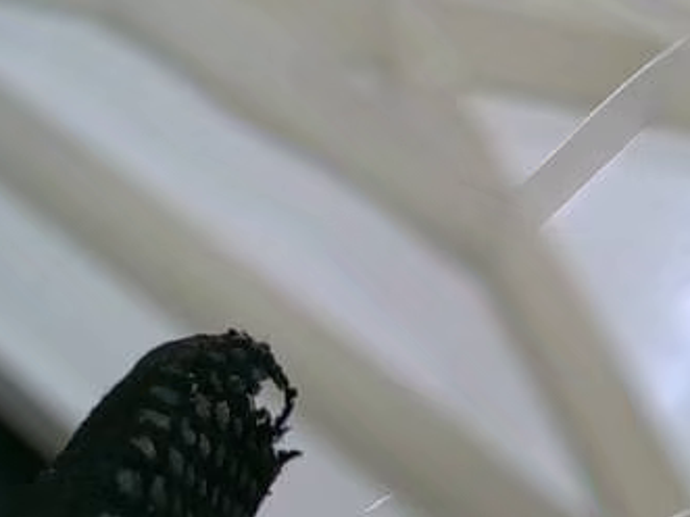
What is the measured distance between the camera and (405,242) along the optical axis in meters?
0.218

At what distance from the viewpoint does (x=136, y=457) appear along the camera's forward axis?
0.070 metres

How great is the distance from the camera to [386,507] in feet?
0.520

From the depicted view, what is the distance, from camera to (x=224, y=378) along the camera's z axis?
0.087m

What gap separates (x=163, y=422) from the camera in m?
0.075

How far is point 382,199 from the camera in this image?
228 millimetres
